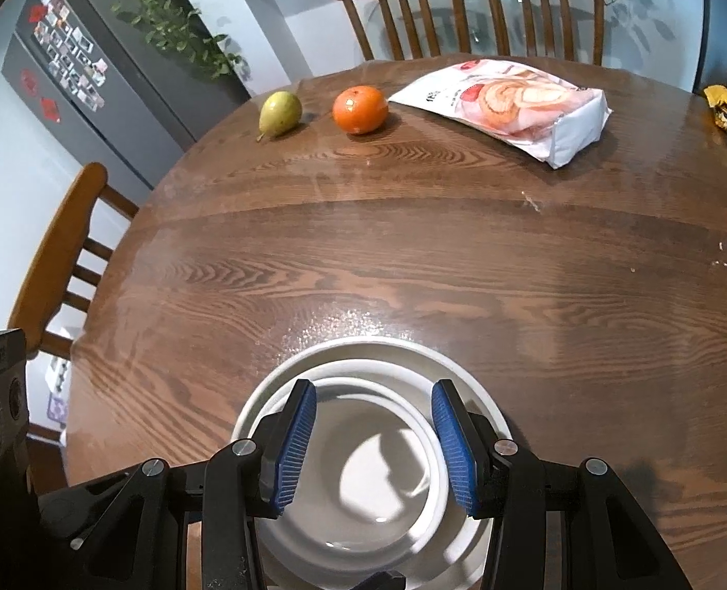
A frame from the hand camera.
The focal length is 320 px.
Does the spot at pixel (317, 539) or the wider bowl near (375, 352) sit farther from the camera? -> The wider bowl near (375, 352)
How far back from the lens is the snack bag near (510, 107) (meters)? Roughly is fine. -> 0.21 meters
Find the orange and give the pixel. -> (360, 110)
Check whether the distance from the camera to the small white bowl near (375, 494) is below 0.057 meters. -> No
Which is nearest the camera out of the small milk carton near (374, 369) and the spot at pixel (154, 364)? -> Small milk carton not visible
